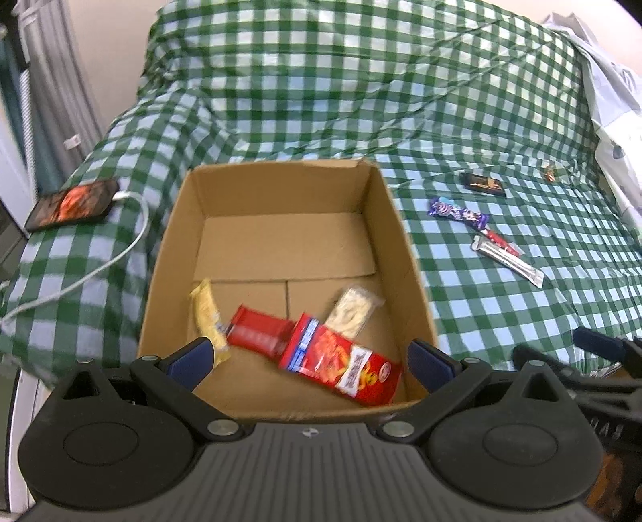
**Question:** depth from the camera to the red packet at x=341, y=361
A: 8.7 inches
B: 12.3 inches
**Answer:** B

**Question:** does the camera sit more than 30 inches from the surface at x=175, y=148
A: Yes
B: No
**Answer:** B

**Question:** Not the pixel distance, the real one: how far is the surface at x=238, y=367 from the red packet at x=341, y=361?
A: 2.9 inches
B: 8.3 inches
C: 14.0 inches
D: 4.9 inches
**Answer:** D

